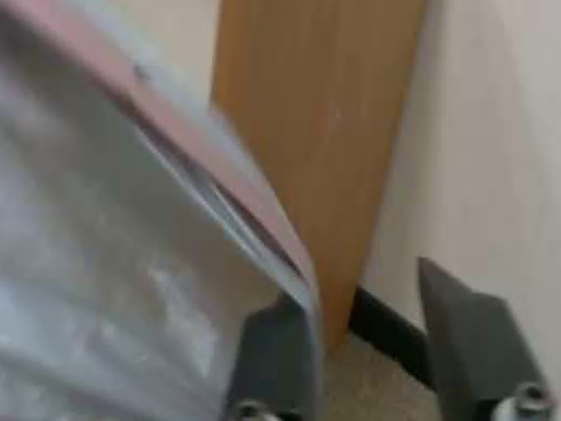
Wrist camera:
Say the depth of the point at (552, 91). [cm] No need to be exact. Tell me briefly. The range from the camera to the point at (552, 91) is 52 centimeters.
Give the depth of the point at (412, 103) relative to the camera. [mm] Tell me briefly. Measured from the camera, the point at (412, 103) is 616 millimeters away.
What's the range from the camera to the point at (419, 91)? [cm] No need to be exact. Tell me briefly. Along the camera's viewing axis, the point at (419, 91) is 61 centimeters out.
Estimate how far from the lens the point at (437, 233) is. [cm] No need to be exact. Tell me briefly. In camera coordinates, the point at (437, 233) has a depth of 63 centimeters.
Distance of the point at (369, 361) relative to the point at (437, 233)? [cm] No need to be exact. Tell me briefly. Going straight from the point at (437, 233) to the point at (369, 361) covers 16 centimeters.
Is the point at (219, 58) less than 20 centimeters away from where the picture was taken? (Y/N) N.
